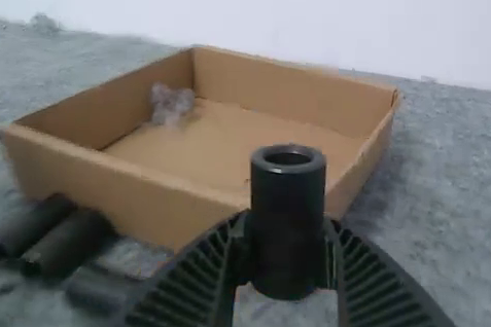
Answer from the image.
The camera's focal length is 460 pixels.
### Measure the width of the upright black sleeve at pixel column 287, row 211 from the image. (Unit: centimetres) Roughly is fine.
2 cm

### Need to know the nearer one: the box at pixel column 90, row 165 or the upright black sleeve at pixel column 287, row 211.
the upright black sleeve

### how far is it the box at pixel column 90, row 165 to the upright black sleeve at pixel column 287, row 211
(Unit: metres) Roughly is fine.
0.12 m

